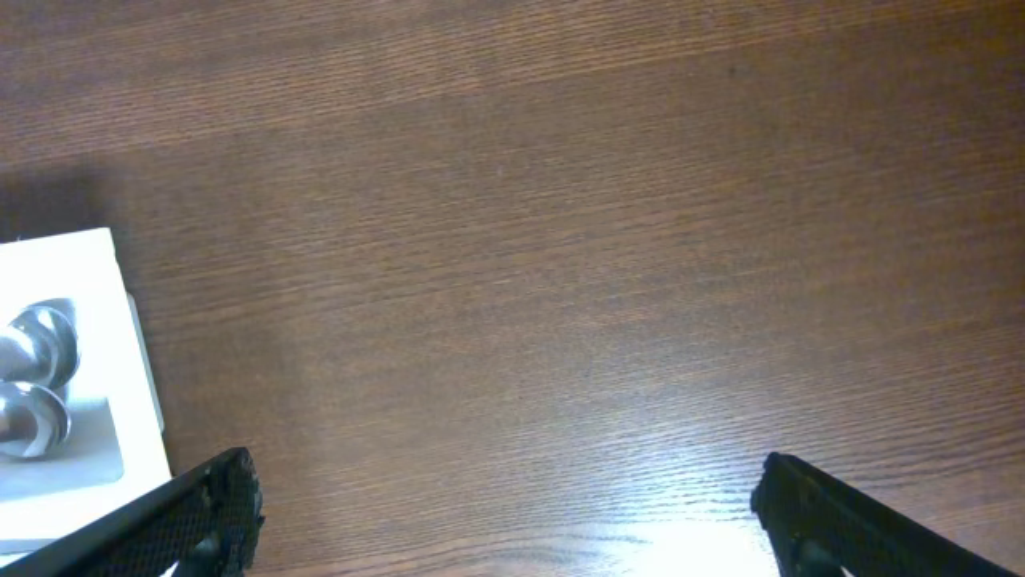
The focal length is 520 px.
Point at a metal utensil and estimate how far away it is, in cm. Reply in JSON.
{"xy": [34, 411], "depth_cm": 24.8}
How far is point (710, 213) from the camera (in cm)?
29.6
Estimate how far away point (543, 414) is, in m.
0.297
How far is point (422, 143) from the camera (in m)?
0.288
